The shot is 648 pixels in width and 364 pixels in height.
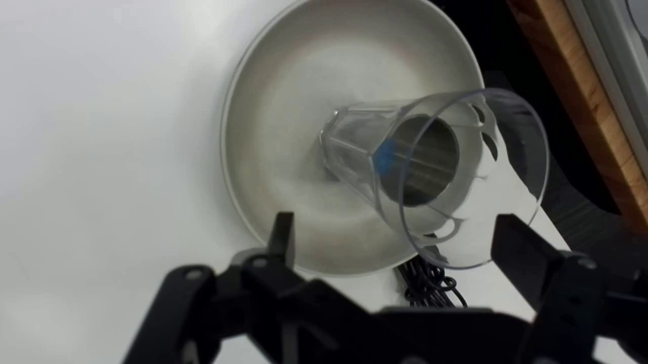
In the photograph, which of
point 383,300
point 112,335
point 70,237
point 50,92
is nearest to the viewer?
point 50,92

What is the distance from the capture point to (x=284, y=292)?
94mm

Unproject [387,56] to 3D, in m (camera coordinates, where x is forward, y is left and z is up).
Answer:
(0.312, -0.052, 0.107)

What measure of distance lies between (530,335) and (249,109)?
0.238 meters

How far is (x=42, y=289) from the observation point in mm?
274

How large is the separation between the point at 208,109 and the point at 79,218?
0.401ft

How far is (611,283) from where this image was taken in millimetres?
112

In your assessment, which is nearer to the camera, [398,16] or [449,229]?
[449,229]

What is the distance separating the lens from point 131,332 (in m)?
0.305

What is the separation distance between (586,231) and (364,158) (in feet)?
6.378

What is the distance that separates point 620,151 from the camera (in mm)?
406

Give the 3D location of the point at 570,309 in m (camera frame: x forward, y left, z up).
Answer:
(0.087, -0.058, -0.030)

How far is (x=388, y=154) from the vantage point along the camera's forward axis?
7.42 inches

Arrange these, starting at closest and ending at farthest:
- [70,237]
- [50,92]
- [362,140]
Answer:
[362,140] < [50,92] < [70,237]

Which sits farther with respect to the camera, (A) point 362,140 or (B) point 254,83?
(B) point 254,83

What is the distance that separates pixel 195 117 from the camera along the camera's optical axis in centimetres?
28.1

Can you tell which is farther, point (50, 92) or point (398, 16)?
point (398, 16)

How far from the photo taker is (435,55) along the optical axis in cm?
31.0

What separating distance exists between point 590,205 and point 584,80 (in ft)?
5.375

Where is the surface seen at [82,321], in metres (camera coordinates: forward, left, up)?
(0.290, 0.189, -0.108)

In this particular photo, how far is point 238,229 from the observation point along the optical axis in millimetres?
312

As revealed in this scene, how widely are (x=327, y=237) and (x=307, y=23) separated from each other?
173 mm

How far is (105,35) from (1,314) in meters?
0.215
